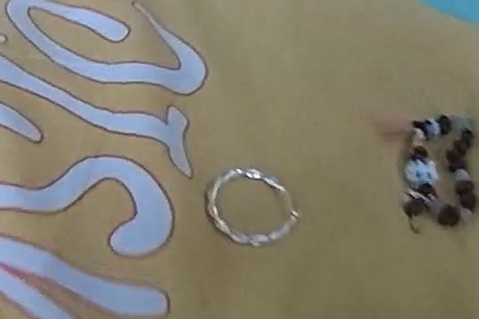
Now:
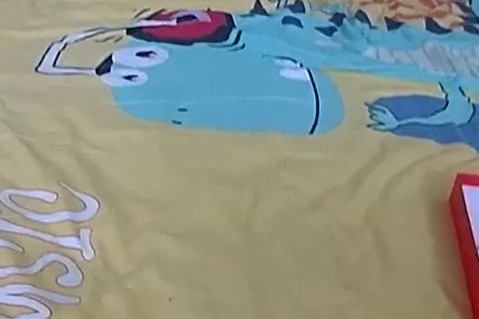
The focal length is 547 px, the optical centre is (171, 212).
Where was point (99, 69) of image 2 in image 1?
out of view
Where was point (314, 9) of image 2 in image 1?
out of view
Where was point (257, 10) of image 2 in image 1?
out of view
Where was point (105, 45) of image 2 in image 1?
out of view
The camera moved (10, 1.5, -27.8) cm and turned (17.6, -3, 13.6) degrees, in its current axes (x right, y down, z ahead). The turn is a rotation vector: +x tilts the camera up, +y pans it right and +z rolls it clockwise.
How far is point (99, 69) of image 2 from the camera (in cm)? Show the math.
Match in image 1: out of view, so can't triangulate
Depth by eye ≈ 82.3 cm
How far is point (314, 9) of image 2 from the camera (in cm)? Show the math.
Match in image 1: out of view, so can't triangulate
Depth by eye ≈ 101.1 cm
